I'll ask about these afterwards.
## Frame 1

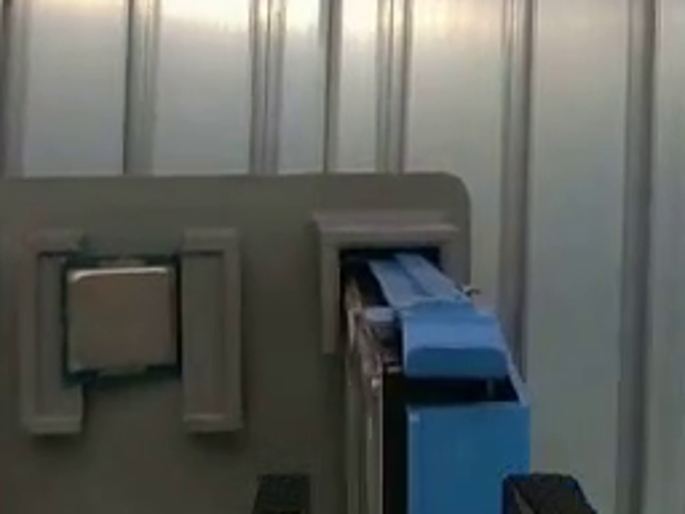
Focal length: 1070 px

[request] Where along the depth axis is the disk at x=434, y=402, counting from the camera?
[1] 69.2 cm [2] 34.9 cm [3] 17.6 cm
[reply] [3]
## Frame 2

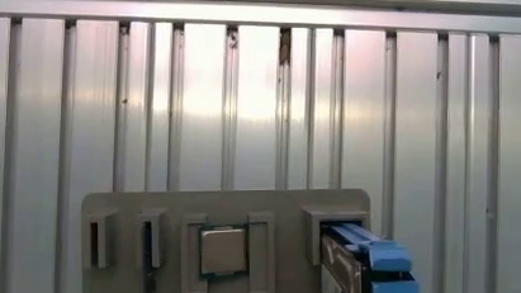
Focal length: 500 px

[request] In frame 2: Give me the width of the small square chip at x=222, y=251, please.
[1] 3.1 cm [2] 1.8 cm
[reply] [1]
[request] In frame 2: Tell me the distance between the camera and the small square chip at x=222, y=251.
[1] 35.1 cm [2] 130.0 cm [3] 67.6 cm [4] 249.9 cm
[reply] [1]
